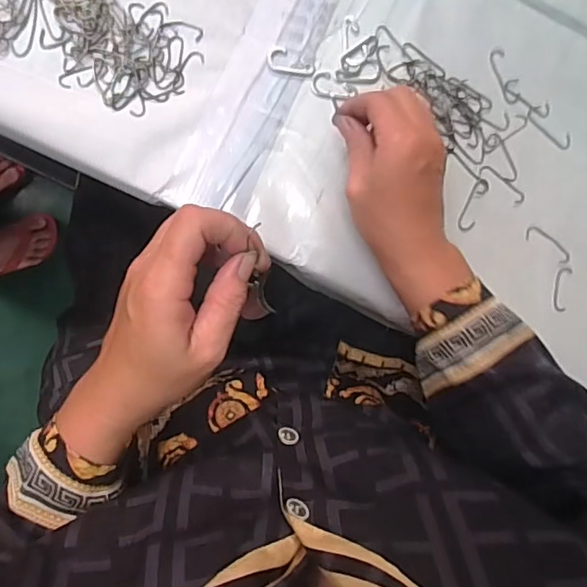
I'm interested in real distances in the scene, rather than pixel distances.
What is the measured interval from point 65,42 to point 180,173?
125mm

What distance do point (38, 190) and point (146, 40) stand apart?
84.8 centimetres

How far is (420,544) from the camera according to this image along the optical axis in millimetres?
253

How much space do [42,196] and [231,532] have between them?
1049 mm

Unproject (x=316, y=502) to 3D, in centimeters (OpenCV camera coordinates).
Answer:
(1.1, 10.9, 27.5)

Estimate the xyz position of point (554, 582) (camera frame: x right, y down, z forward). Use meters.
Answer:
(0.105, 0.118, 0.224)

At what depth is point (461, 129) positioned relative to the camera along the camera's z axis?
0.429 m

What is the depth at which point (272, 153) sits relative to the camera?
410mm

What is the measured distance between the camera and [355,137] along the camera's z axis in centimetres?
37.1

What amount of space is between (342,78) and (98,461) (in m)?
0.320

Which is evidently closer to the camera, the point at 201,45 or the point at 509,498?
the point at 509,498

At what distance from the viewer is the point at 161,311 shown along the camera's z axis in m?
0.251

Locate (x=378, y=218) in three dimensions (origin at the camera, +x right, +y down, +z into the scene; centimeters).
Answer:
(5.4, -4.8, 35.6)

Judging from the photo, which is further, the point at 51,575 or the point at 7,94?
the point at 7,94

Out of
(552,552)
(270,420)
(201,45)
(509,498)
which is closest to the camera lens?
(552,552)

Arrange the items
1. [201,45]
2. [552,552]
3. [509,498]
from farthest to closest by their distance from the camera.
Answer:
[201,45] → [509,498] → [552,552]

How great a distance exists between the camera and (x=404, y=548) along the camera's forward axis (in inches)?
9.95

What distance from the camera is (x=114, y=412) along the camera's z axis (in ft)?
0.900

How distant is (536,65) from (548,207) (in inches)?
4.27

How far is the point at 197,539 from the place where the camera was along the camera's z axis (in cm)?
26.2

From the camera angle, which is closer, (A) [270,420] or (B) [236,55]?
(A) [270,420]

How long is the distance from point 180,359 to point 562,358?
328 mm

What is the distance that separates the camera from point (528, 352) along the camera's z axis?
36.0 cm
